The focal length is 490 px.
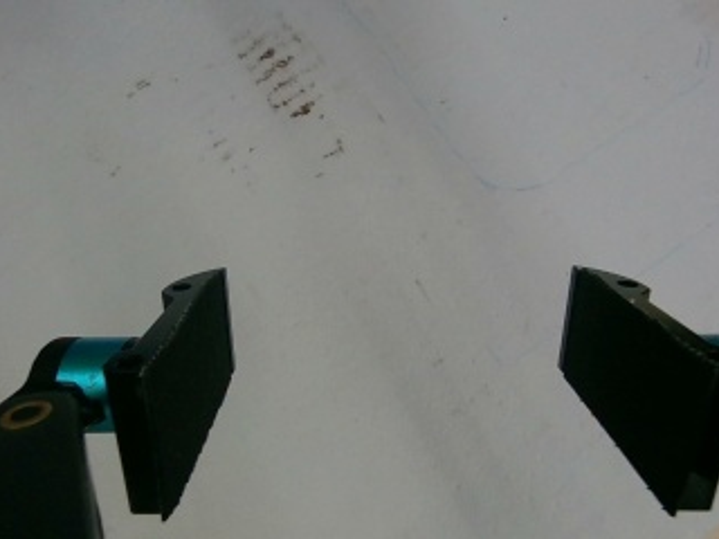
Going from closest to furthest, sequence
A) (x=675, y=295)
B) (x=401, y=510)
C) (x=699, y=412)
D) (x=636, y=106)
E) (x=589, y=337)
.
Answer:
(x=699, y=412) < (x=589, y=337) < (x=401, y=510) < (x=675, y=295) < (x=636, y=106)

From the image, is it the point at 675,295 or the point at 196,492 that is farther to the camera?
the point at 675,295

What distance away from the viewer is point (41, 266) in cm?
27.8

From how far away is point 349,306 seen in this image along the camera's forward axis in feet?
0.90

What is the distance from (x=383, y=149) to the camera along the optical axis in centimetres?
29.2

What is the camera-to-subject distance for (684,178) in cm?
29.0

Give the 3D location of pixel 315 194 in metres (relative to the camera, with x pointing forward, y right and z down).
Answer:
(0.286, -0.026, -0.044)

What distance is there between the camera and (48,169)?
290mm

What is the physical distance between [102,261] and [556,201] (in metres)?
0.27

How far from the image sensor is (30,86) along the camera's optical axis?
301 mm

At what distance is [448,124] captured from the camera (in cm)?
29.6

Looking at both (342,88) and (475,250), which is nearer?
(475,250)

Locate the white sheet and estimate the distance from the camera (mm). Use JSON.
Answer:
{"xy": [410, 225], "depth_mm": 283}

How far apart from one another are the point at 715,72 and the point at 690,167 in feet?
0.22

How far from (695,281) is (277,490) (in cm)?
25.7

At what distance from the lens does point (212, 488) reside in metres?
0.25

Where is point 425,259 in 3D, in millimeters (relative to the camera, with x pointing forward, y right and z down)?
(279, 37, -6)

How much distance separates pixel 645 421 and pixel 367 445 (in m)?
0.20
